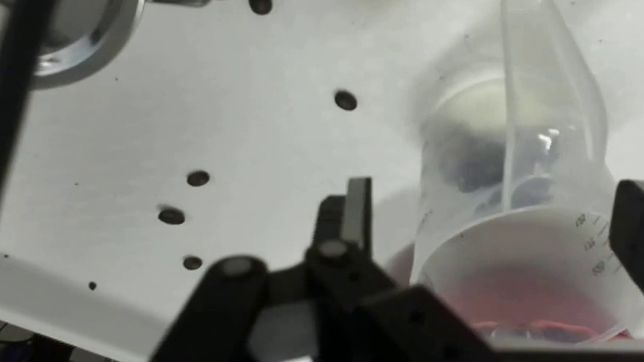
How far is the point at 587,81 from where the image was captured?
22.8 cm

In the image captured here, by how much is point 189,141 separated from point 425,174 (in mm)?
110

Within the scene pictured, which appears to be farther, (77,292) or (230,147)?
(77,292)

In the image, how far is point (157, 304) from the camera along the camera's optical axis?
0.369m

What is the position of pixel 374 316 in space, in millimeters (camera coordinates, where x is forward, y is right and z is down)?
(96, 9, 22)

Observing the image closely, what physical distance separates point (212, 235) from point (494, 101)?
16.5 centimetres

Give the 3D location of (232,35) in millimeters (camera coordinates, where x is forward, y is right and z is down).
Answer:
(239, -36, -59)

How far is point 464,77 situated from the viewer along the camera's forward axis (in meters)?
0.242

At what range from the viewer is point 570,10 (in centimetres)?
21.7

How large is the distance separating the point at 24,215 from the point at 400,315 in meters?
0.280

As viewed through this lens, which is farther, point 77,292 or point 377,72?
point 77,292

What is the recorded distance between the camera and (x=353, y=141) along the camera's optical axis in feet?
0.889

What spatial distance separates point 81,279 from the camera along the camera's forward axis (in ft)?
1.167

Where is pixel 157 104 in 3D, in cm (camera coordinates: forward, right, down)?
(26.7, -7.2, -3.4)

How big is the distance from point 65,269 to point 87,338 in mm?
48

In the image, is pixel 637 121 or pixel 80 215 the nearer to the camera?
pixel 637 121

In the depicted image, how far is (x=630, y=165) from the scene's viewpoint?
266 millimetres

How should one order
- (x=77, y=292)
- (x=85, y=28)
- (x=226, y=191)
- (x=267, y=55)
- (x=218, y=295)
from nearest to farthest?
(x=218, y=295), (x=85, y=28), (x=267, y=55), (x=226, y=191), (x=77, y=292)

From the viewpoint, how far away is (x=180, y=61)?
251mm

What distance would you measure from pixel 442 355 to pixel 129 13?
0.125m

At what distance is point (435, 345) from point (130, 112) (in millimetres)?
215

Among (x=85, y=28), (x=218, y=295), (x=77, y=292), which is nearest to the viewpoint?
(x=218, y=295)

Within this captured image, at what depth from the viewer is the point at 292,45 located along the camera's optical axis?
0.788 ft
